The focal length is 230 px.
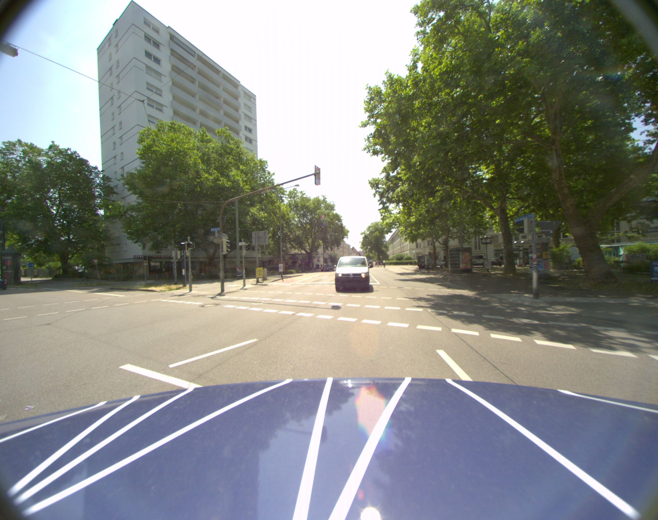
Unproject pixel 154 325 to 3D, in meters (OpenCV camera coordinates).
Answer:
(-5.10, 1.81, 6.70)

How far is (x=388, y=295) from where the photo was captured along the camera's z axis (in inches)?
452

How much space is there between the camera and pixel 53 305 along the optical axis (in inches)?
466

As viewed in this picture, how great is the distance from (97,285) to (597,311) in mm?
39376

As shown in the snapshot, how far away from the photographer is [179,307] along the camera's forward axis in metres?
9.91

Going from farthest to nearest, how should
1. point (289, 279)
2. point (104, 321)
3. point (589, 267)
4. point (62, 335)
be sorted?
point (289, 279) → point (589, 267) → point (104, 321) → point (62, 335)

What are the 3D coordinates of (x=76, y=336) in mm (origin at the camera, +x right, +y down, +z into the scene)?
(-6435, 1875, 5848)

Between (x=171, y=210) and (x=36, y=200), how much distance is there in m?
27.0

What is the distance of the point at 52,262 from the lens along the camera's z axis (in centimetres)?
5123

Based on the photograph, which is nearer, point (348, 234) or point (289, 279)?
point (289, 279)

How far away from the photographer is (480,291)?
1227cm

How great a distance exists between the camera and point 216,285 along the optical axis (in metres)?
19.2

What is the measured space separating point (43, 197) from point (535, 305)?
58.3 metres

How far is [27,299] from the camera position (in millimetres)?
14930

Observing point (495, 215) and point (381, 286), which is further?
point (495, 215)

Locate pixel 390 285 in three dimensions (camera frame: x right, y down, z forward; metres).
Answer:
(4.14, 1.60, 15.96)

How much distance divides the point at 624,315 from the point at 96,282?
46.2m

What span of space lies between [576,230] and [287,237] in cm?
4520

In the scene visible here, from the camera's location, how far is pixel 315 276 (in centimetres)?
2960

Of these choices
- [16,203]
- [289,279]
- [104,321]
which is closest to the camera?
[104,321]

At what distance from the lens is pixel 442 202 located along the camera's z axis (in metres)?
26.7

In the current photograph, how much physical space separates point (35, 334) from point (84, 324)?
3.24 ft

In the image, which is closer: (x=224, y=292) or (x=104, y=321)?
(x=104, y=321)
